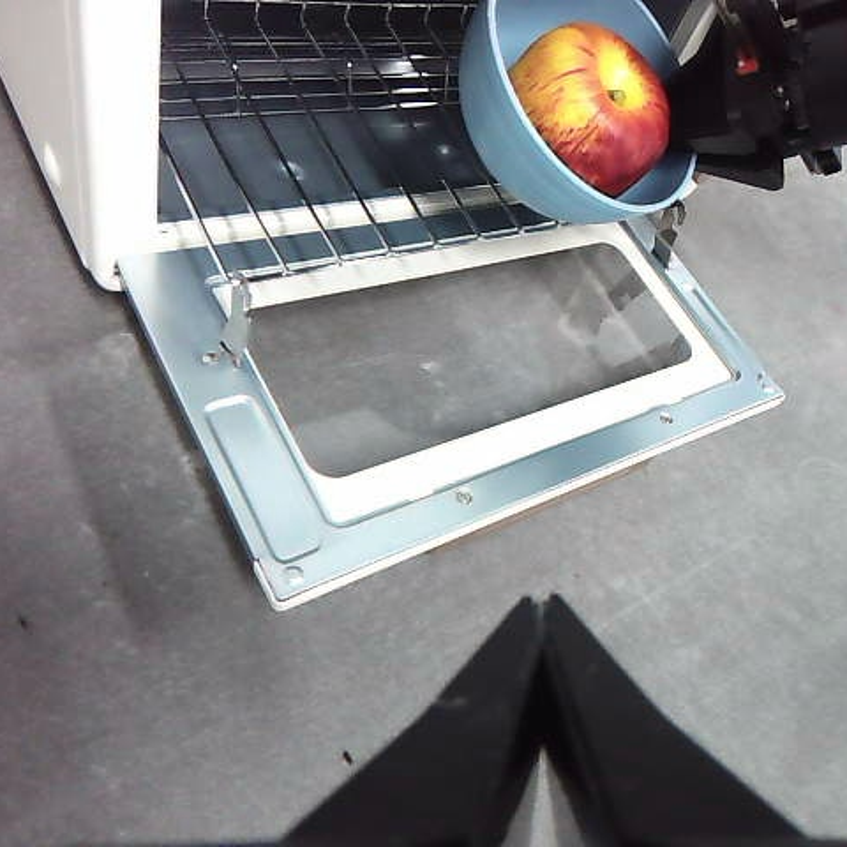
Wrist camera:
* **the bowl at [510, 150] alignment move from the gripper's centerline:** left by 0.6 inches; up by 2.4 inches
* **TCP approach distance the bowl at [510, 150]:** 10.6 inches
